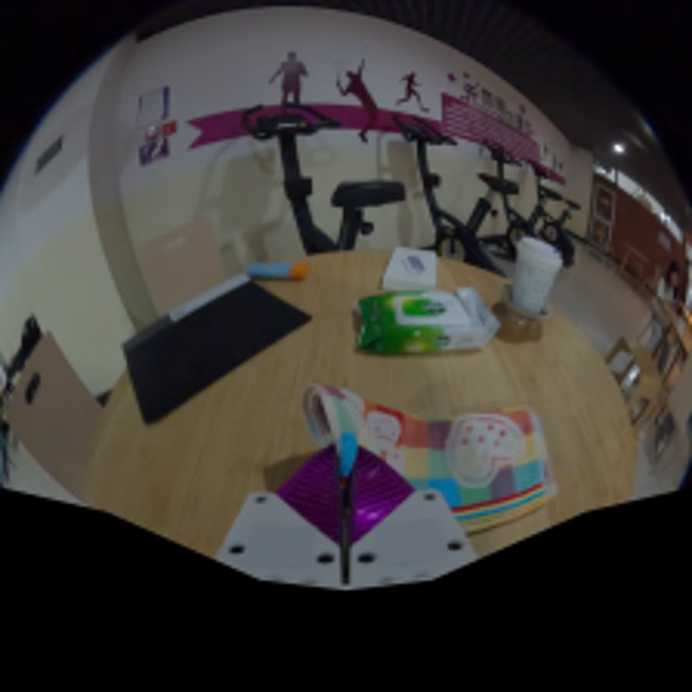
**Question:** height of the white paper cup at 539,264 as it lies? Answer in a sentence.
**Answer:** In this pose, the height of the white paper cup at 539,264 is 6.1 inches.

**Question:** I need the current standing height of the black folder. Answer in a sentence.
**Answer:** In this pose, the height of the black folder is 0.8 inches.

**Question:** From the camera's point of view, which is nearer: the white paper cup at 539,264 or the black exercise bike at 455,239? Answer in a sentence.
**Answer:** Of the white paper cup at 539,264 and the black exercise bike at 455,239, nearest the camera position is the white paper cup.

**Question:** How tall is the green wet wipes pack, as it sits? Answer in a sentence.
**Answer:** In this pose, the height of the green wet wipes pack is 1.8 inches.

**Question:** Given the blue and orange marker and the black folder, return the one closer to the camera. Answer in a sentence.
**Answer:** Checking the blue and orange marker against the black folder, the one with less depth is the black folder.

